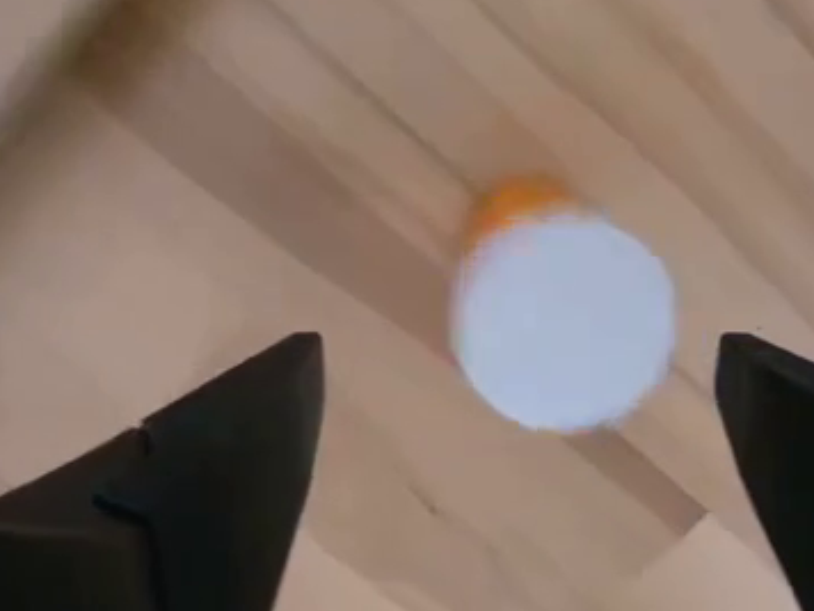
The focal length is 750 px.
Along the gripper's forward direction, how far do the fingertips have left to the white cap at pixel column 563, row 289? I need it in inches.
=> 1.6 inches
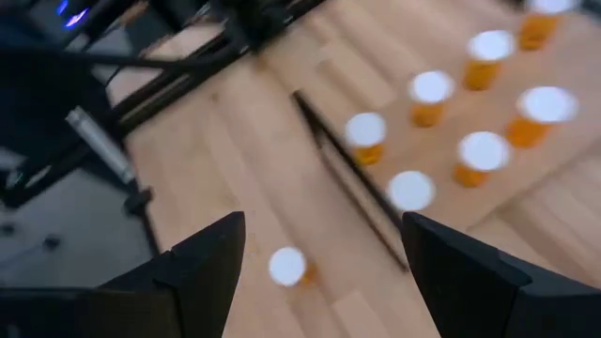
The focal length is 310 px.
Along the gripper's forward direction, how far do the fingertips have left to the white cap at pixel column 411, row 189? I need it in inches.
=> 8.0 inches
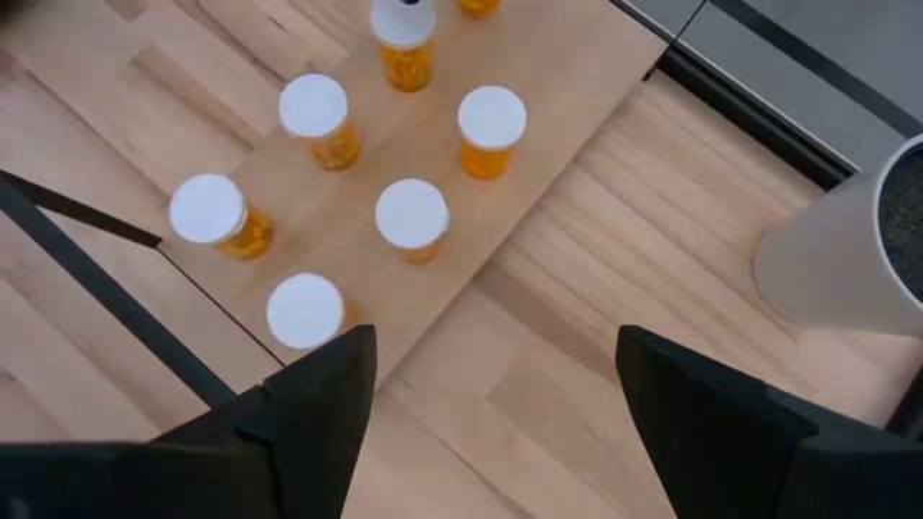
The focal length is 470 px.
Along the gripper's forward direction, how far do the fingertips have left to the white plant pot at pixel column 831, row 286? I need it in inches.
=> 7.8 inches
